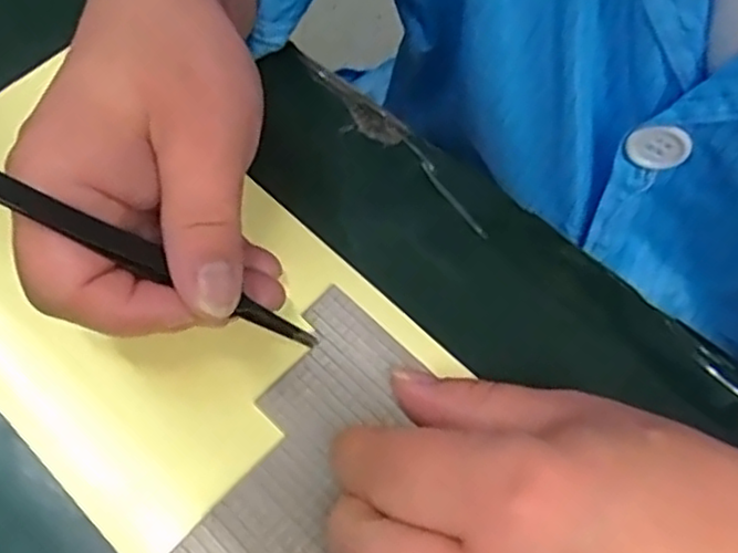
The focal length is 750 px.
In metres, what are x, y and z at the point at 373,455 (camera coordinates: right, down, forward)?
(0.001, 0.047, 0.198)

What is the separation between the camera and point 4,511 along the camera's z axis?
0.228 metres

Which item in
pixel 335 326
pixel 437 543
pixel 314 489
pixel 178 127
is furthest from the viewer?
pixel 335 326

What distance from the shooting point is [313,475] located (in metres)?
0.238

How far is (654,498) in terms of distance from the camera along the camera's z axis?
7.08 inches

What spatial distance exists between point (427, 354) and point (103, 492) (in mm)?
115

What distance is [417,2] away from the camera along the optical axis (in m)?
0.318

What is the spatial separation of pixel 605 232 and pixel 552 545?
153mm

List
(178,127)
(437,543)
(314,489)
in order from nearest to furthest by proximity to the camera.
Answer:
(437,543) → (178,127) → (314,489)

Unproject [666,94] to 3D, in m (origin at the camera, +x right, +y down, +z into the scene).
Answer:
(0.096, -0.059, 0.247)

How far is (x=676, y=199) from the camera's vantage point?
0.899 ft

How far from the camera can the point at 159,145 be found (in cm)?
21.1

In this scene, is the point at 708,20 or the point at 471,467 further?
the point at 708,20

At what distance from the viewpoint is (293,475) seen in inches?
9.34

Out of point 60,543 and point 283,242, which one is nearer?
point 60,543

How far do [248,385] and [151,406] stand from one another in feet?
0.105

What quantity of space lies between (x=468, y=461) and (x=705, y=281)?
15.4 cm

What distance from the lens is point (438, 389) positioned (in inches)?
9.23

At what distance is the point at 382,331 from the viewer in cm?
26.2

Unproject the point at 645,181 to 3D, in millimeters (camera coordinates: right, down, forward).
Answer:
(98, -34, 273)

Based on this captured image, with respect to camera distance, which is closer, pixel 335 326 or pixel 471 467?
pixel 471 467

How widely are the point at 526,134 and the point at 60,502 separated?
0.212 metres
